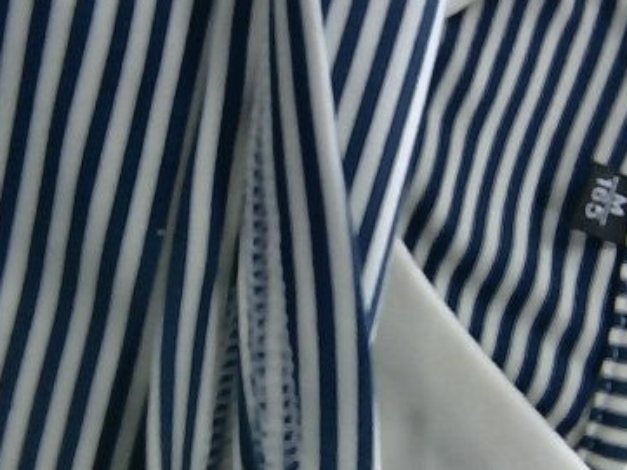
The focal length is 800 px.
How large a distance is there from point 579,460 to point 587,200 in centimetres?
5.2

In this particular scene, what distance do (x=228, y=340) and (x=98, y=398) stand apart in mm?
24

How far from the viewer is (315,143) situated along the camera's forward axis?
12.9 centimetres

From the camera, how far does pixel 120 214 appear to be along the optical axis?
133mm

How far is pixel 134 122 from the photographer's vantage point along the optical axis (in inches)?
5.20

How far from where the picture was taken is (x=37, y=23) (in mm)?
126

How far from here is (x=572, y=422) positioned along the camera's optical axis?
16.3cm

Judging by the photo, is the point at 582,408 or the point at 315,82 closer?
the point at 315,82

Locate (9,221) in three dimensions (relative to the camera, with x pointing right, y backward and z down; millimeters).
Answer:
(-49, -129, -2)

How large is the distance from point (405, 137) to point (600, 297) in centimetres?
5.6

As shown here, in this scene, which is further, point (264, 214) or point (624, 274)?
point (624, 274)

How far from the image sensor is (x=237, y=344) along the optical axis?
139 mm

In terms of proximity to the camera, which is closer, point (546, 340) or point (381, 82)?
point (381, 82)

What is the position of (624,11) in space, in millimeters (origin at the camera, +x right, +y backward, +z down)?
(63, -162, -45)

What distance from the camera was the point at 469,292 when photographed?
0.159 meters

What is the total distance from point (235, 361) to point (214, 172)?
0.108 ft

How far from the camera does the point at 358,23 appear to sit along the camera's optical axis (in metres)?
0.135

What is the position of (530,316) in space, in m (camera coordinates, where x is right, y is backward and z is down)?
(0.043, -0.161, 0.016)

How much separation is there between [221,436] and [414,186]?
0.191ft

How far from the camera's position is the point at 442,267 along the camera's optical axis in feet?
0.517

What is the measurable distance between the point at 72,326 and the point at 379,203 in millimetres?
56
